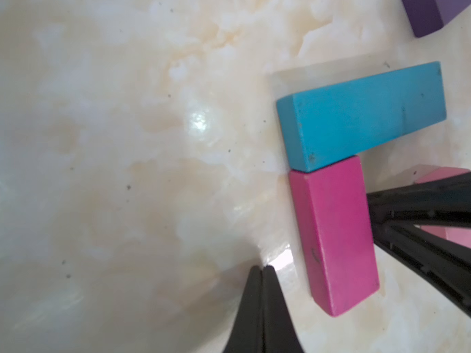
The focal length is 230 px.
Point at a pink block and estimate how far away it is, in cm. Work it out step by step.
Position in the image: (329, 194)
Endpoints: (324, 167), (351, 307)
Span in the image = sqrt((351 - 324)**2 + (307 - 167)**2) = 143 px
Actual span ~ 5.9 cm
Distance from the camera = focal length * actual span / span in the image = 230 * 5.9 / 143 = 9.5 cm
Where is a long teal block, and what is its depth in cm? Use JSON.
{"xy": [347, 117], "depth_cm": 9.6}
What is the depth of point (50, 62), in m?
0.070
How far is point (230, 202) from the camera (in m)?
0.093
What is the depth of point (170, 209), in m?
0.084
